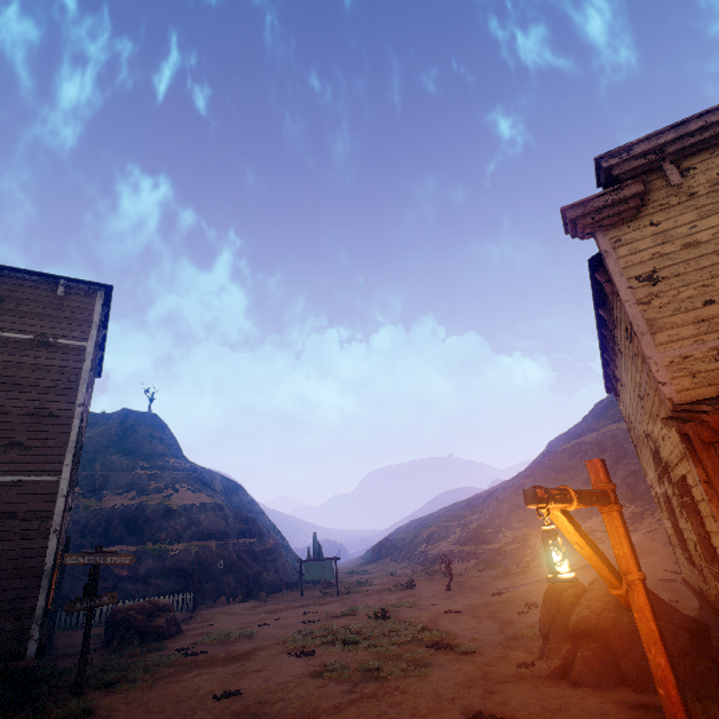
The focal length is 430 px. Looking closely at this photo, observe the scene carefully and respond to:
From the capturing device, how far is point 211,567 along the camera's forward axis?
28.4m

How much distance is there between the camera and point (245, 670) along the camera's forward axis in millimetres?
11741

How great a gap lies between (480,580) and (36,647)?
25633 millimetres

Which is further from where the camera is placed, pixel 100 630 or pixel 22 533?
pixel 100 630

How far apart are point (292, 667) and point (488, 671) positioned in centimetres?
517

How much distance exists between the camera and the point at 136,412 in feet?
184

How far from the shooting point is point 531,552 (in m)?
32.6

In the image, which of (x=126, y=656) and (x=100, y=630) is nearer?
(x=126, y=656)

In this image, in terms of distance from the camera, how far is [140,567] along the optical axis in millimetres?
26358

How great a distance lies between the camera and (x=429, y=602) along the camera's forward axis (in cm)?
2116

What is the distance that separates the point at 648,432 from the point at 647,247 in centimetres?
474

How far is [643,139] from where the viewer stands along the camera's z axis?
7.66 meters

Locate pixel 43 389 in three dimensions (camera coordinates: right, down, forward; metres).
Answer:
(-9.02, 0.84, 11.97)

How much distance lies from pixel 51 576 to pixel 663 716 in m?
13.8

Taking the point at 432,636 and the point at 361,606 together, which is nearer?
the point at 432,636

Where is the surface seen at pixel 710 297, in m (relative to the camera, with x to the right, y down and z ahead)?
(5.46, -0.99, 6.80)

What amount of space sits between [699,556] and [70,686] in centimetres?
1515

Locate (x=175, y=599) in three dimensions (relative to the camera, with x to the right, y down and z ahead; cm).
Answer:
(-1022, 1322, 2401)

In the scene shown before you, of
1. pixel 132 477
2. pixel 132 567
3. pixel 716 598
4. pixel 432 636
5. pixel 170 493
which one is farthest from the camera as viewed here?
pixel 132 477

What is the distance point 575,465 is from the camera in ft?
134

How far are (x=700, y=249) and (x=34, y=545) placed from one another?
15547mm

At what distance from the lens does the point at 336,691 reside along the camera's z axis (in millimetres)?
9511

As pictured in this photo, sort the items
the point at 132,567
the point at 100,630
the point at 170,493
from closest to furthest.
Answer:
the point at 100,630
the point at 132,567
the point at 170,493
